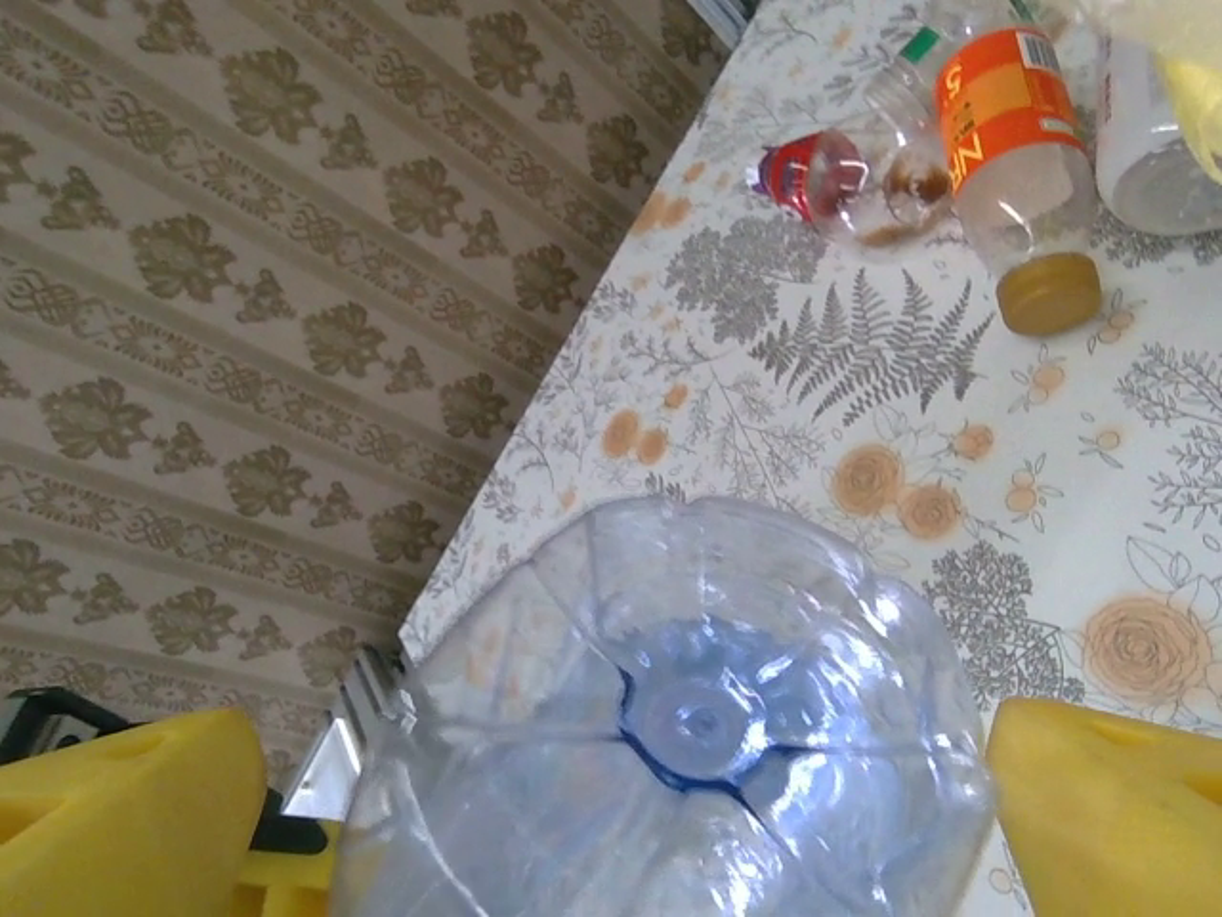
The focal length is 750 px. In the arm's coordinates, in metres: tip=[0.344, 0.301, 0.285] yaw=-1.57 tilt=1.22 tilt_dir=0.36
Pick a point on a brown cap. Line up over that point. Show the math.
Brown cap: at (1051, 295)
Where the gripper would land: (1183, 891)
Gap right in the image ≈ 0.050 m, after correcting for the viewing angle (in raw pixels, the point is left of the landing spot)
Gap up in the image ≈ 0.219 m
Image right, in the arm's axes = (cos(yaw), sin(yaw)) = (cos(-1.57), sin(-1.57)) = (0.001, -1.000)
Image up, in the arm's axes = (-sin(yaw), cos(yaw)) = (1.000, 0.001)
Move = gap right × image right + gap up × image up = 0.050 × (0.001, -1.000) + 0.219 × (1.000, 0.001) = (0.219, -0.050) m
Goal = tip + move = (0.344, 0.301) + (0.219, -0.050) = (0.563, 0.251) m
Distance to move = √(0.219² + (-0.050)²) = 0.225 m
Lined up already (within 0.02 m)? 0.225 ≥ 0.02, so no
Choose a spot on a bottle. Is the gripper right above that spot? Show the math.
Bottle: at (1152, 180)
Where the gripper would land: (1183, 891)
Gap right in the image ≈ 0.100 m, after correcting for the viewing angle (in raw pixels, the point is left of the landing spot)
Gap up in the image ≈ 0.233 m
Image right, in the arm's axes = (cos(yaw), sin(yaw)) = (cos(-1.57), sin(-1.57)) = (0.001, -1.000)
Image up, in the arm's axes = (-sin(yaw), cos(yaw)) = (1.000, 0.001)
Move = gap right × image right + gap up × image up = 0.100 × (0.001, -1.000) + 0.233 × (1.000, 0.001) = (0.233, -0.100) m
Goal = tip + move = (0.344, 0.301) + (0.233, -0.100) = (0.577, 0.201) m
Distance to move = √(0.233² + (-0.100)²) = 0.254 m
Lined up (within 0.02 m)? 0.254 ≥ 0.02, so no
